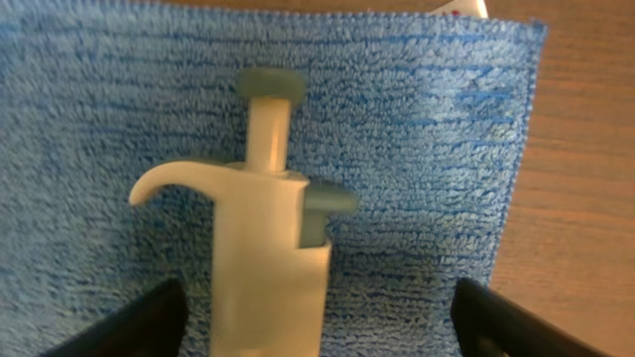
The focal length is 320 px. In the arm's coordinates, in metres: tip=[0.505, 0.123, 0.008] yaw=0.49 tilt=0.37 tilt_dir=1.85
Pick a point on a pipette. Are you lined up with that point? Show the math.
Pipette: pixel (268, 259)
Going straight down, the gripper lands at: (311, 298)
Error right in the image ≈ -0.011 m
Error up in the image ≈ 0.017 m
Image right, in the arm's axes = (cos(yaw), sin(yaw)) = (cos(0.49), sin(0.49)) = (0.882, 0.471)
Image up, in the arm's axes = (-sin(yaw), cos(yaw)) = (-0.471, 0.882)
Move = error right × image right + error up × image up = -0.011 × (0.882, 0.471) + 0.017 × (-0.471, 0.882) = (-0.018, 0.010) m
New position = tip + move = (0.505, 0.123) + (-0.018, 0.010) = (0.487, 0.133) m
Distance to move = √((-0.018)² + 0.010²) = 0.021 m
Lined up (within 0.02 m)? 0.021 ≥ 0.02, so no
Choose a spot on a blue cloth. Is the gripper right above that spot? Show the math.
Blue cloth: pixel (427, 149)
Going straight down, the gripper lands at: (311, 298)
Error right in the image ≈ 0.036 m
Error up in the image ≈ 0.044 m
Image right, in the arm's axes = (cos(yaw), sin(yaw)) = (cos(0.49), sin(0.49)) = (0.882, 0.471)
Image up, in the arm's axes = (-sin(yaw), cos(yaw)) = (-0.471, 0.882)
Move = error right × image right + error up × image up = 0.036 × (0.882, 0.471) + 0.044 × (-0.471, 0.882) = (0.011, 0.056) m
New position = tip + move = (0.505, 0.123) + (0.011, 0.056) = (0.516, 0.179) m
Distance to move = √(0.011² + 0.056²) = 0.057 m
Lined up (within 0.02 m)? 0.057 ≥ 0.02, so no
